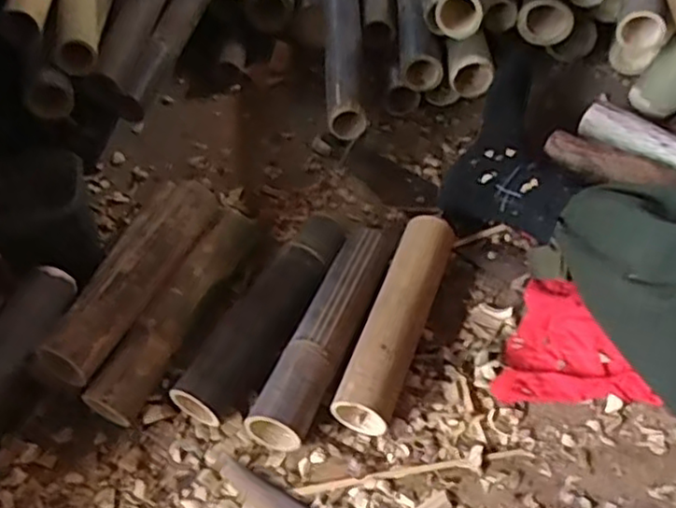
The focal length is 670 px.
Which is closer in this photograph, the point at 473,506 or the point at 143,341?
the point at 473,506

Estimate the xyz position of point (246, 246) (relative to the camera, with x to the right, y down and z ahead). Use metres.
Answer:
(-0.106, -0.009, 0.783)

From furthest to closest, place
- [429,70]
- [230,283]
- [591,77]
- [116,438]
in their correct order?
[591,77], [429,70], [230,283], [116,438]

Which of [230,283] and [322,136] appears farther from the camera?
[322,136]

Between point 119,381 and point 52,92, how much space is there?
1.109 feet

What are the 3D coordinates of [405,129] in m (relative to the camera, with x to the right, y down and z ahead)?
(0.096, -0.178, 0.955)

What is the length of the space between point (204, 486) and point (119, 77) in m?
0.52

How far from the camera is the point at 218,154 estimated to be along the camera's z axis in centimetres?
94.2

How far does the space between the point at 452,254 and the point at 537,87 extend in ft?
1.27

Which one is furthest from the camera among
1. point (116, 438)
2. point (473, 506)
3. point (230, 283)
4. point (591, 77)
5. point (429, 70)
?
point (591, 77)

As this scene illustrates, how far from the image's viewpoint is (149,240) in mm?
716

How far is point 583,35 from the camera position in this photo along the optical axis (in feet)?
3.32

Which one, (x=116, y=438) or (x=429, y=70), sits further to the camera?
(x=429, y=70)

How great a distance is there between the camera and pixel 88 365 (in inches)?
24.90

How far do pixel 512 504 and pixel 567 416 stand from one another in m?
0.11

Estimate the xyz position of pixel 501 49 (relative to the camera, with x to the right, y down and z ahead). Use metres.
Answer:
(0.248, -0.310, 1.015)

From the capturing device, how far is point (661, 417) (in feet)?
2.10

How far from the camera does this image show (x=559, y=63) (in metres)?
1.03

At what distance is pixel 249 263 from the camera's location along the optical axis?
0.78 m

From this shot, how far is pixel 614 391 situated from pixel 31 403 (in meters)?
0.58

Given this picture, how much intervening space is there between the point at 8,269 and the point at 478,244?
0.54m

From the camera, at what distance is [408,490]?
0.61m

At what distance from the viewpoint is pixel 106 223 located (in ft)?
2.84
